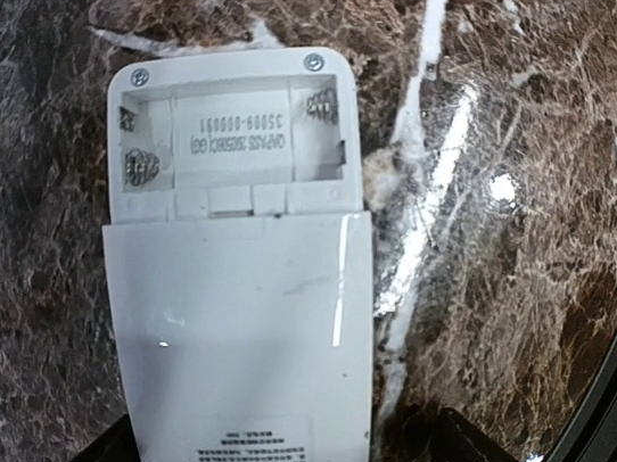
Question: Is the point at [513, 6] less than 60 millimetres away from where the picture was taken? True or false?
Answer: False.

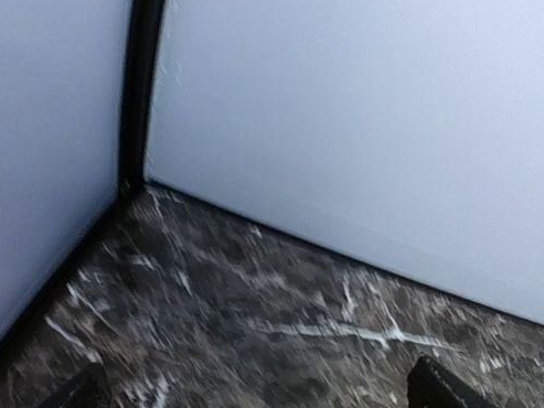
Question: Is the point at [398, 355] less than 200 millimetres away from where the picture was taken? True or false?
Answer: False.

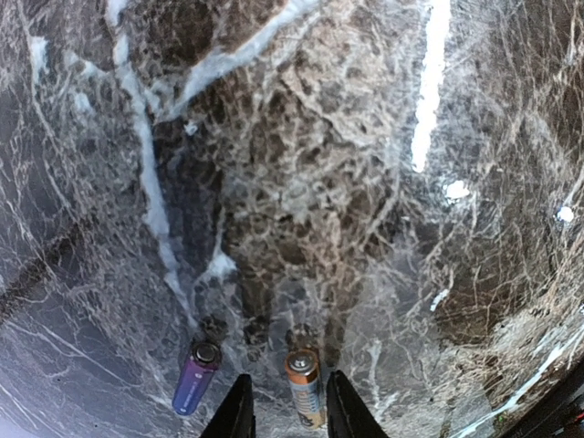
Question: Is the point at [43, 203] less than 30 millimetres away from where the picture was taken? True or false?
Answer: False.

